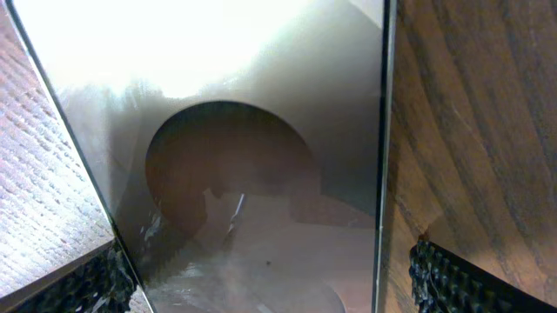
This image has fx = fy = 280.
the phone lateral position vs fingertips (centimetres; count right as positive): -1.5
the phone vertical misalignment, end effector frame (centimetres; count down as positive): -5.4
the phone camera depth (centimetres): 7.2
